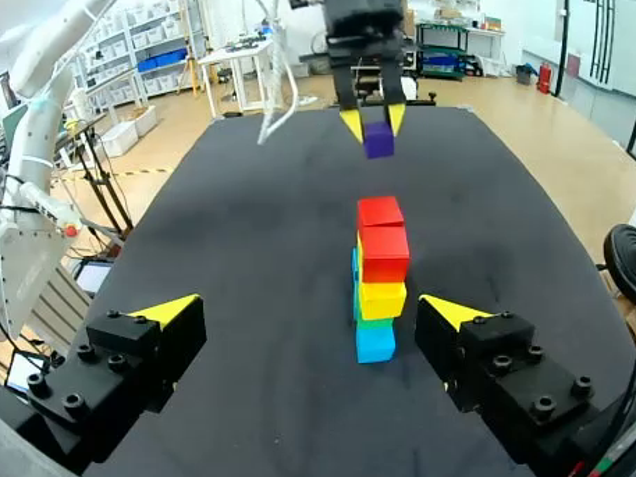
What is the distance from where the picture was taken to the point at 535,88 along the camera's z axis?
9.977 feet

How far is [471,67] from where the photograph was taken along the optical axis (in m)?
3.35

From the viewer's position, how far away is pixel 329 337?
275 millimetres

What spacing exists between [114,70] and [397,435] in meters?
5.84

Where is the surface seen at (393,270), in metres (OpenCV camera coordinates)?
(0.051, 0.023, 0.197)

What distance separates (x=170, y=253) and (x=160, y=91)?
15.992 ft

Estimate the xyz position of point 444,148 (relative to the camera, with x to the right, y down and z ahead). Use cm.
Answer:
(24.1, -16.6, 50.4)

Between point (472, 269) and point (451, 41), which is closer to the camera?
point (472, 269)

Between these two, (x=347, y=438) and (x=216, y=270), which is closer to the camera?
(x=347, y=438)

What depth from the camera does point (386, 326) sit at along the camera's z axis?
0.24 metres

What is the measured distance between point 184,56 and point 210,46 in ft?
1.47

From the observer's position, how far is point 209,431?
0.680 feet

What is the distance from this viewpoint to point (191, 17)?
3166mm

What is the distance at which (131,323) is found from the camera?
69 mm

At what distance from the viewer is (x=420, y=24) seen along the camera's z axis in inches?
119.23

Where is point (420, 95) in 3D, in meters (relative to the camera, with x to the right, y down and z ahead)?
(1.133, -1.535, 2.796)

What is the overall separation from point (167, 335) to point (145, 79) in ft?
17.39

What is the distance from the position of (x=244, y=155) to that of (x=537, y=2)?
16.873ft

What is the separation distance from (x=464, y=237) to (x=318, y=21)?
409.7 cm

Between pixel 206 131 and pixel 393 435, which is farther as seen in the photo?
pixel 206 131

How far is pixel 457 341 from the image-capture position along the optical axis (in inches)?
2.93

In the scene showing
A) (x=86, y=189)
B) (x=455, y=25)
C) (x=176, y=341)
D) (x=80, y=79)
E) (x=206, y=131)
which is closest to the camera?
(x=176, y=341)

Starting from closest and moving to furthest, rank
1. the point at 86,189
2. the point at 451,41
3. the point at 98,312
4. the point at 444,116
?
the point at 98,312 < the point at 444,116 < the point at 86,189 < the point at 451,41
